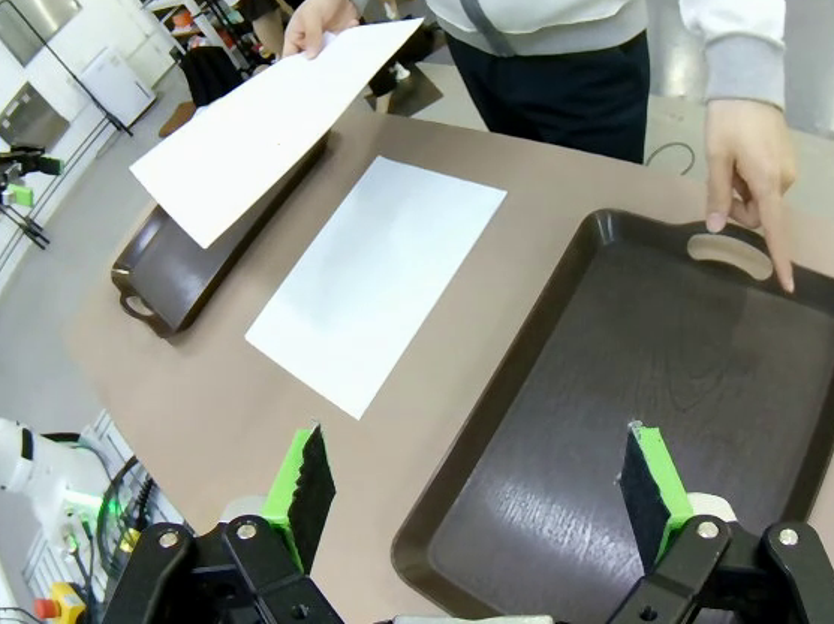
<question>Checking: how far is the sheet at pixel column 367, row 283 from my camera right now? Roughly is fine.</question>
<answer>Approx. 601 mm.</answer>
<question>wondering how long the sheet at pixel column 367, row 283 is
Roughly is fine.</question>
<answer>Approx. 293 mm.</answer>
